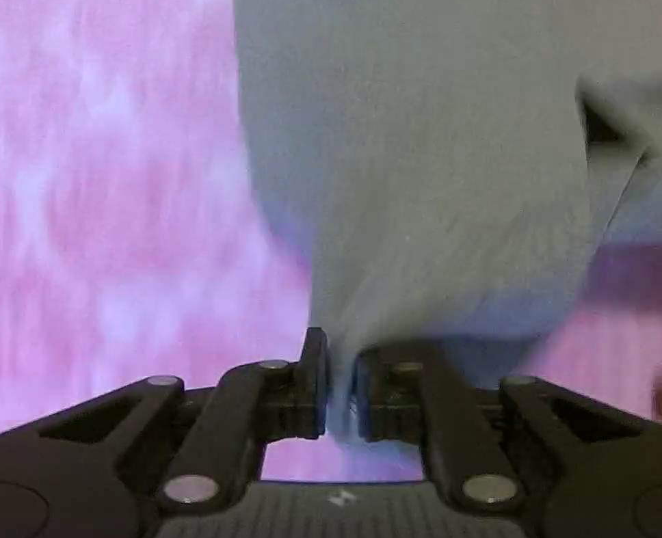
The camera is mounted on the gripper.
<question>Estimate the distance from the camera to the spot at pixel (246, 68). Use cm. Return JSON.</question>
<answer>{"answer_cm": 32.5}</answer>
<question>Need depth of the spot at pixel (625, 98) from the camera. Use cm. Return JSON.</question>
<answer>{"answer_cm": 27.1}</answer>
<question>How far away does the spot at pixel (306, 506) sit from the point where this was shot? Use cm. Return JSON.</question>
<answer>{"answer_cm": 6.3}</answer>
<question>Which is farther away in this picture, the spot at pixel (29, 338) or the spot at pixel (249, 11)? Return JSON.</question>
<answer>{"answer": "spot at pixel (249, 11)"}</answer>
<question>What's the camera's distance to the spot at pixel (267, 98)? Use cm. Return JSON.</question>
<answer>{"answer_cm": 31.1}</answer>
